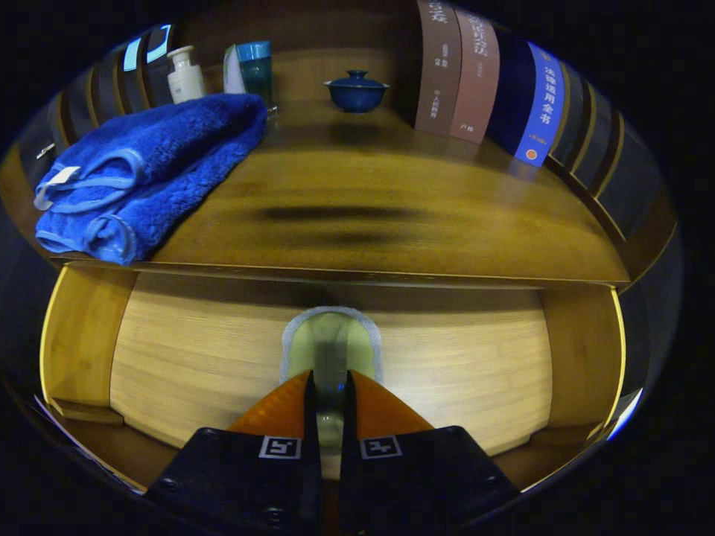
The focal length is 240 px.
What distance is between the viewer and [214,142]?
0.398 feet

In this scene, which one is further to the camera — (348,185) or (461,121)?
(461,121)

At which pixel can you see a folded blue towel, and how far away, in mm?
(148, 172), 75 mm

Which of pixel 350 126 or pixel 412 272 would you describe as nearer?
pixel 412 272

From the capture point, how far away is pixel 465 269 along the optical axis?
104 mm

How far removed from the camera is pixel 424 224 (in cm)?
11.9

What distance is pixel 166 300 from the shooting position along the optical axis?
0.629ft

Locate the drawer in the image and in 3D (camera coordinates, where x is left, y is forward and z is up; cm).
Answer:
[185, 357], at (14.8, 16.1, -9.0)

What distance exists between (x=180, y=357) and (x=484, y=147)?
1.250 feet

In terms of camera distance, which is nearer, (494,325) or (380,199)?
(380,199)

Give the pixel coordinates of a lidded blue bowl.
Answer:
(356,91)

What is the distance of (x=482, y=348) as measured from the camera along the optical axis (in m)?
0.187

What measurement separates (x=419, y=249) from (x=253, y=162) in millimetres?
138

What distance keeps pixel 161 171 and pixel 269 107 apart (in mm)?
213

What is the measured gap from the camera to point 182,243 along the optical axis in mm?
103

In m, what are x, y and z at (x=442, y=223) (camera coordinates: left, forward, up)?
(-0.045, 0.121, 0.027)

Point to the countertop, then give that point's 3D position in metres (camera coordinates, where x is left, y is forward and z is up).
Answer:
(372,201), at (-0.008, 0.127, 0.041)

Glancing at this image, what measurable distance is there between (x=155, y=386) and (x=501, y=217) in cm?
31.2

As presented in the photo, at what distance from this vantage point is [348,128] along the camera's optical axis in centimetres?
19.7

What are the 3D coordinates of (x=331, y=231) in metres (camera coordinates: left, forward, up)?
(0.012, 0.112, 0.020)

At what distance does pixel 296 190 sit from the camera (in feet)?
0.429
